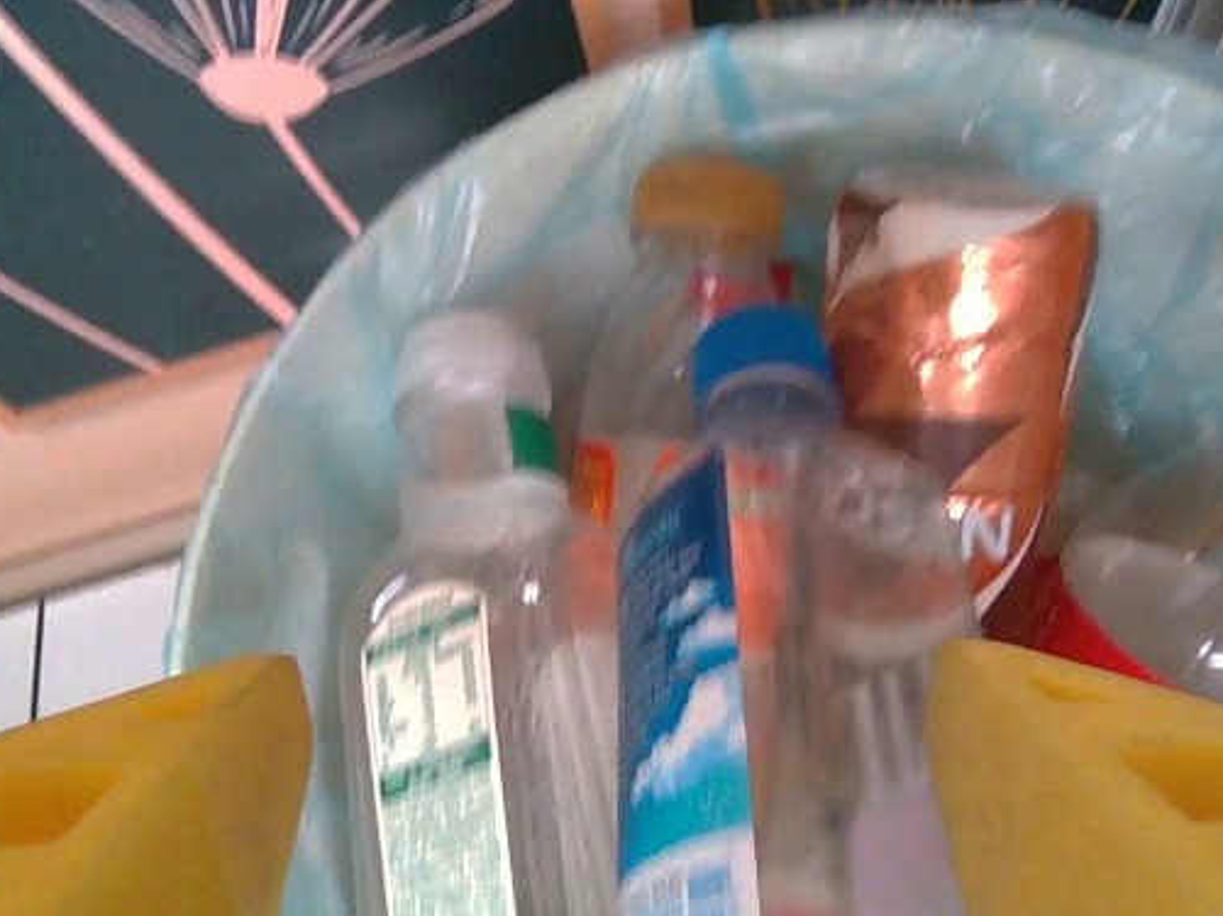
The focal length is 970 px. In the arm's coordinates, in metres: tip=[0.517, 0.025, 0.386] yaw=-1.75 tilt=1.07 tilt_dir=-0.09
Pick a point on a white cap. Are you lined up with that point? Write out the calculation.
White cap: pixel (457, 350)
Going straight down, the gripper lands at: (696, 826)
Error right in the image ≈ -0.050 m
Error up in the image ≈ 0.103 m
Image right, in the arm's axes = (cos(yaw), sin(yaw)) = (cos(-1.75), sin(-1.75)) = (-0.178, -0.984)
Image up, in the arm's axes = (-sin(yaw), cos(yaw)) = (0.984, -0.178)
Move = error right × image right + error up × image up = -0.050 × (-0.178, -0.984) + 0.103 × (0.984, -0.178) = (0.110, 0.031) m
Goal = tip + move = (0.517, 0.025) + (0.110, 0.031) = (0.627, 0.056) m
Distance to move = √(0.110² + 0.031²) = 0.114 m
Lined up (within 0.02 m)? 0.114 ≥ 0.02, so no
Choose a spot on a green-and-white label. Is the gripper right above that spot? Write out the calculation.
Green-and-white label: pixel (425, 650)
Going straight down, the gripper lands at: (696, 826)
Error right in the image ≈ -0.050 m
Error up in the image ≈ 0.032 m
Image right, in the arm's axes = (cos(yaw), sin(yaw)) = (cos(-1.75), sin(-1.75)) = (-0.178, -0.984)
Image up, in the arm's axes = (-sin(yaw), cos(yaw)) = (0.984, -0.178)
Move = error right × image right + error up × image up = -0.050 × (-0.178, -0.984) + 0.032 × (0.984, -0.178) = (0.040, 0.044) m
Goal = tip + move = (0.517, 0.025) + (0.040, 0.044) = (0.557, 0.069) m
Distance to move = √(0.040² + 0.044²) = 0.059 m
Lined up (within 0.02 m)? 0.059 ≥ 0.02, so no
